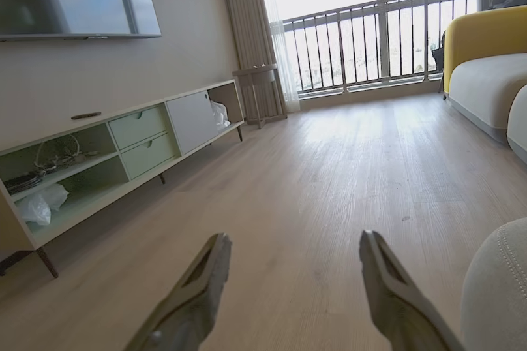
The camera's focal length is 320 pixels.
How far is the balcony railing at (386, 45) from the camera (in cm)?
292.7
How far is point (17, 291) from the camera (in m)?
1.12
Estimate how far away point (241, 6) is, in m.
3.01
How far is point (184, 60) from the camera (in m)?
2.42
